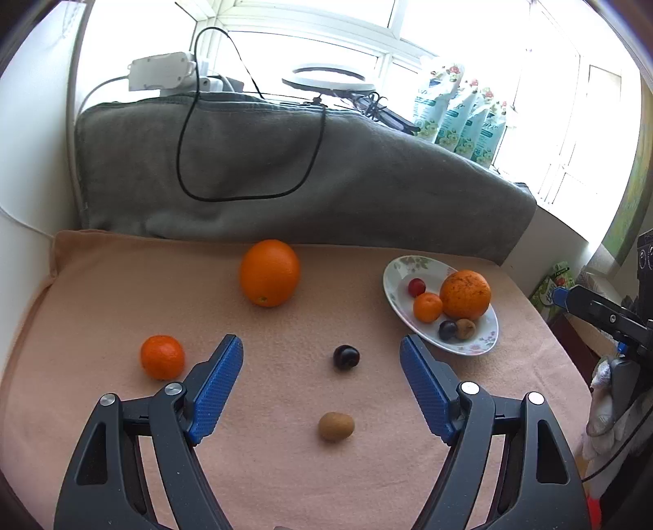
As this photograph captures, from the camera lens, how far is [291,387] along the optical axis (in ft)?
0.65

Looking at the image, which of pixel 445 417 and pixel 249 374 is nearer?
pixel 445 417

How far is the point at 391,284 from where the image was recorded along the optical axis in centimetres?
30.3

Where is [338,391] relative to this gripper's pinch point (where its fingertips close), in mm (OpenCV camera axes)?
(15, 73, 75)

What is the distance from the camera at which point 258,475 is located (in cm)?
13.1

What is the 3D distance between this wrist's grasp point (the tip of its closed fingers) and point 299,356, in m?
0.11

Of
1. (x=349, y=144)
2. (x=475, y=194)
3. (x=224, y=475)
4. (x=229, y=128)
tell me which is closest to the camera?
(x=224, y=475)

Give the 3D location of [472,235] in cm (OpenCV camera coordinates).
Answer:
(28.4, -6.8, 40.9)

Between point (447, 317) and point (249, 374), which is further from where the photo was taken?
point (447, 317)

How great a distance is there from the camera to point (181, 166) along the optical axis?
0.24 m

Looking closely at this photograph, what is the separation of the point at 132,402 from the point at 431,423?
106mm

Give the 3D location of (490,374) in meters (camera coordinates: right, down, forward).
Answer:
(0.209, 0.129, 0.240)

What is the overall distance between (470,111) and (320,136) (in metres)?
0.45

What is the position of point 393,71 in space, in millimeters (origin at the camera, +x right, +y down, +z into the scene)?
(313, -875, 805)

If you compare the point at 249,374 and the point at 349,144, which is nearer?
the point at 249,374

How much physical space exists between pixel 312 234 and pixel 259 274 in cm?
11.5

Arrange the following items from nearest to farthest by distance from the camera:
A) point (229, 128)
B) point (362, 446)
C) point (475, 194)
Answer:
point (362, 446) → point (229, 128) → point (475, 194)

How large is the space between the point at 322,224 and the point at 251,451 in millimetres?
266

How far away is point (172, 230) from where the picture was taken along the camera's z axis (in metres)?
0.28

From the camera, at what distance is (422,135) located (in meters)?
0.45

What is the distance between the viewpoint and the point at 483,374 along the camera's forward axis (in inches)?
9.44

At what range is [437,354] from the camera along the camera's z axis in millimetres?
257

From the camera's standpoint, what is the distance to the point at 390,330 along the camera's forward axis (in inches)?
10.87

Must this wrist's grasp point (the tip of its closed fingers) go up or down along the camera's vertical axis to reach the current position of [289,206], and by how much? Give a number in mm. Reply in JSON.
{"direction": "up", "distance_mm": 112}

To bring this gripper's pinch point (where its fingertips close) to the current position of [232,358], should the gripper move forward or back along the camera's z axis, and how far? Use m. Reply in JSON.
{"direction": "back", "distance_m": 0.031}

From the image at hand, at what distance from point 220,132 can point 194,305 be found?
18.6 cm

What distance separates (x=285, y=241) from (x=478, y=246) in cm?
38.1
